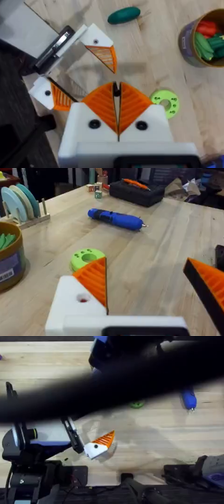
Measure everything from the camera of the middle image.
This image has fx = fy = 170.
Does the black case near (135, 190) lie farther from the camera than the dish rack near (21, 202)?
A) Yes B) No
A) Yes
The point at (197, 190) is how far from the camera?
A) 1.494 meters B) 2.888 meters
A) 1.494 meters
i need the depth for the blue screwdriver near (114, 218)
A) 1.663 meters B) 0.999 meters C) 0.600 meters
C) 0.600 meters
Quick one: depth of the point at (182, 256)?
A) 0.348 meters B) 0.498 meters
B) 0.498 meters
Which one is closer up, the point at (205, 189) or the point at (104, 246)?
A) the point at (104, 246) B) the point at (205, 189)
A) the point at (104, 246)
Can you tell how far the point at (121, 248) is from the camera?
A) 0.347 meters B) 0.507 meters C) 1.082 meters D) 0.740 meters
B) 0.507 meters
